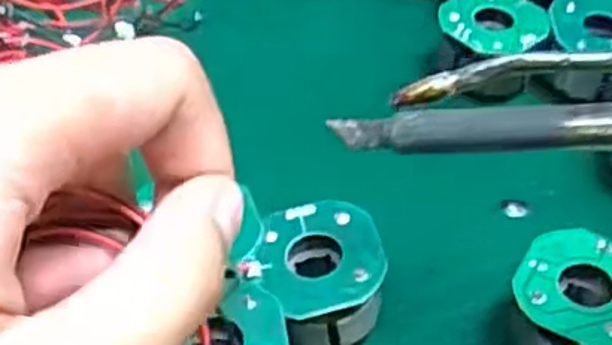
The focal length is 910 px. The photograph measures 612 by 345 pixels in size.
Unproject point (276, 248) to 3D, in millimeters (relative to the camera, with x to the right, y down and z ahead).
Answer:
(-7, 17, 204)

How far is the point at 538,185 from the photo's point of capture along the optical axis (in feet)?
0.82

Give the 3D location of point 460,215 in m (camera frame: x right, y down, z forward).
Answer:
(0.041, 0.012, 0.241)

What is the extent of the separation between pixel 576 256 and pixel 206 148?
0.09m

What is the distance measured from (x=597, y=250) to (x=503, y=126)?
0.06 metres

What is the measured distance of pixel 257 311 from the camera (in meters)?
0.19

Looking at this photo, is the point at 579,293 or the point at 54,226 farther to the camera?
the point at 579,293

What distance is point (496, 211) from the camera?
9.58 inches

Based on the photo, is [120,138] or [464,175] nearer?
[120,138]

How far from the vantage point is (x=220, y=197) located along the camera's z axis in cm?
15.5

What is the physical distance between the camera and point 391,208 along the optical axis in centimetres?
24.1

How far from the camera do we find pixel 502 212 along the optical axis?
24.2cm

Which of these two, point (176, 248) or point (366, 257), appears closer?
point (176, 248)

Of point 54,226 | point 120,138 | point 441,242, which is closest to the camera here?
point 120,138

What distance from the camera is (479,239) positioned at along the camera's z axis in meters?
0.23

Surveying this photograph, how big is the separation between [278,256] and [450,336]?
0.05 m

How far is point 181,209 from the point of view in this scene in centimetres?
15.0

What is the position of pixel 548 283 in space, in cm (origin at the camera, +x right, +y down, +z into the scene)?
(5.4, 2.4, 19.8)

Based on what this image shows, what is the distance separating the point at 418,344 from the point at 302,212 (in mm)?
41

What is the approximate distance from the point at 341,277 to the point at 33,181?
3.42 inches

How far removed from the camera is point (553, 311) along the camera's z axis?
0.19 meters

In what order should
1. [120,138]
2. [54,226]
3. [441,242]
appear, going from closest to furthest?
[120,138] < [54,226] < [441,242]

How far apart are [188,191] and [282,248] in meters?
0.06
